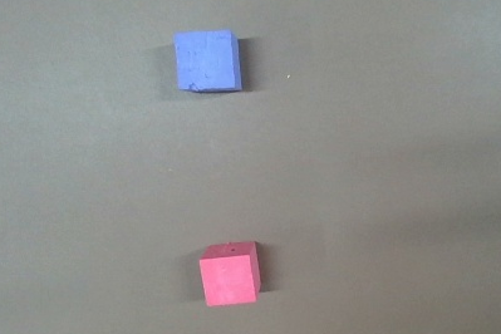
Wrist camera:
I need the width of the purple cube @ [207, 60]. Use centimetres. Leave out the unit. 6.8
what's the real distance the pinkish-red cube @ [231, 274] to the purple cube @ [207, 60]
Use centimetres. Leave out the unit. 23.9
